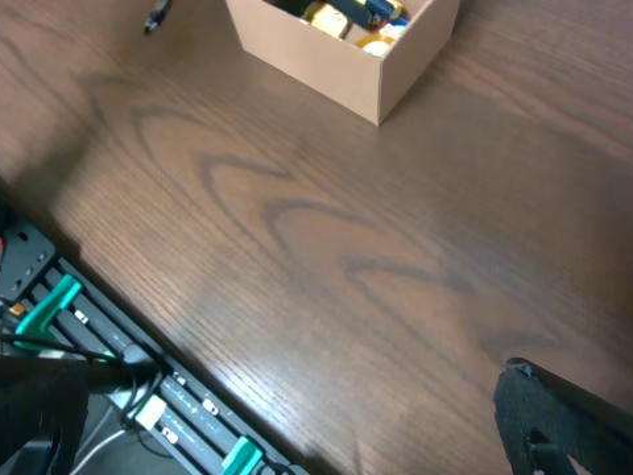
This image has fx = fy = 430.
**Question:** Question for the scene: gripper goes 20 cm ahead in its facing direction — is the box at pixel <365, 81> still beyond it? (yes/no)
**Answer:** Yes.

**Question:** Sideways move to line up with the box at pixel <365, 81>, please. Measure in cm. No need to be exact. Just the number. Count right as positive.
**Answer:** +7

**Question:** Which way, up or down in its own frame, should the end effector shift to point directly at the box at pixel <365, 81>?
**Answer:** up

